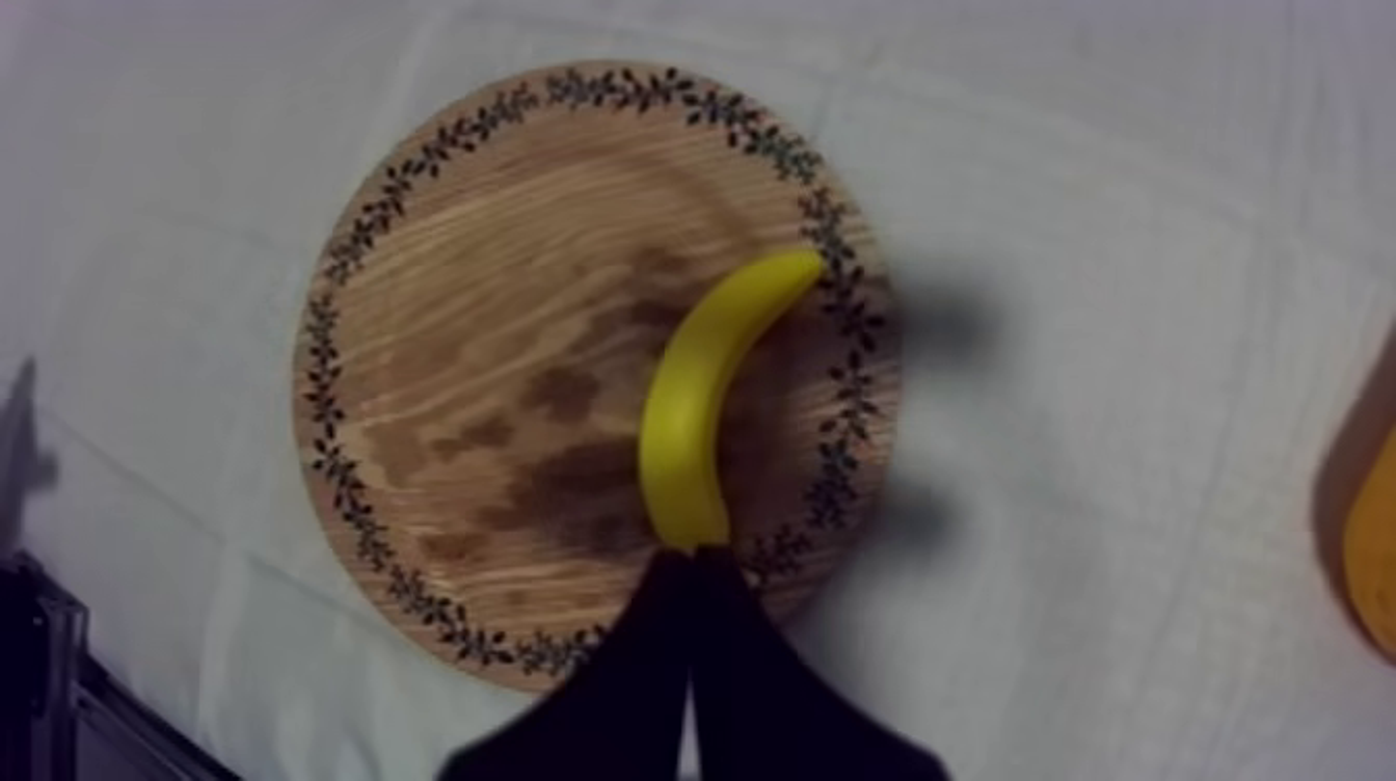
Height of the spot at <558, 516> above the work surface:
0.0cm
